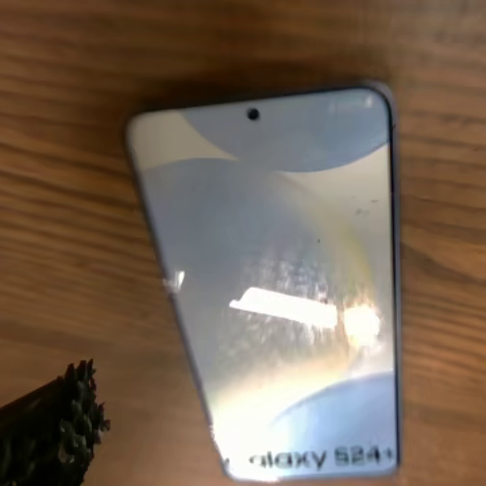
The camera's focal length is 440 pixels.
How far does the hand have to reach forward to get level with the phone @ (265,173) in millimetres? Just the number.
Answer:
46
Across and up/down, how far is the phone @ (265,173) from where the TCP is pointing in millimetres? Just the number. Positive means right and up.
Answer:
(-10, 37)
